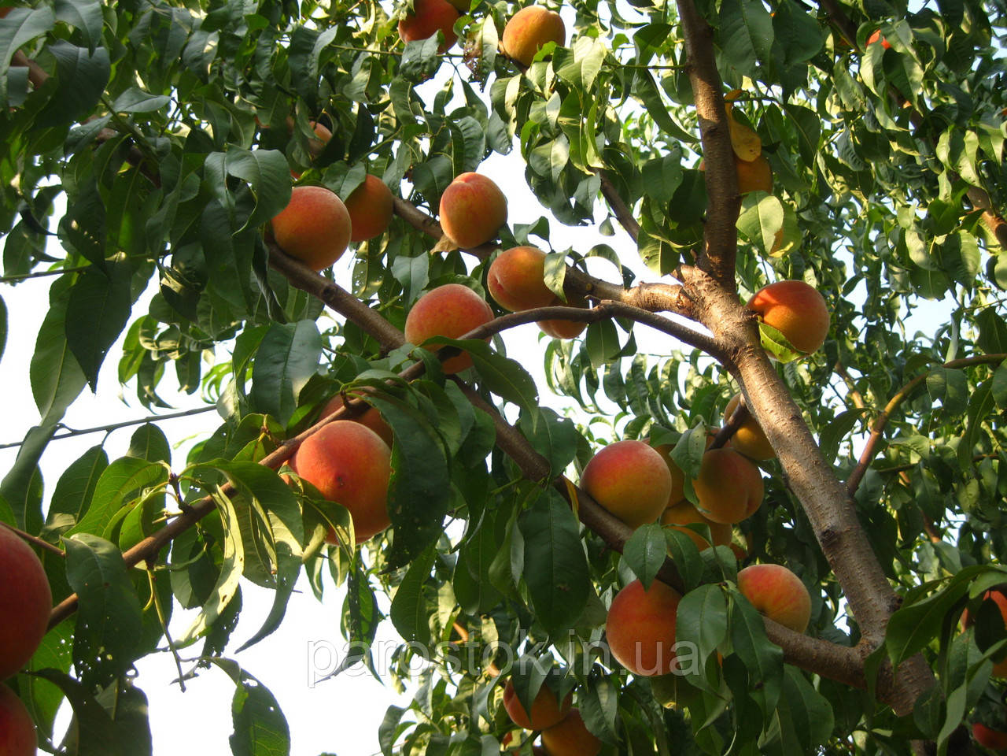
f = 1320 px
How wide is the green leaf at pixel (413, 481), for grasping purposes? 3.5 cm
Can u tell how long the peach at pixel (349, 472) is 7.5 cm
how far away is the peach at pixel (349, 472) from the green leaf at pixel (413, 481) 7.2 cm
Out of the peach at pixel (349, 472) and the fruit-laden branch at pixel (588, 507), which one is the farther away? the fruit-laden branch
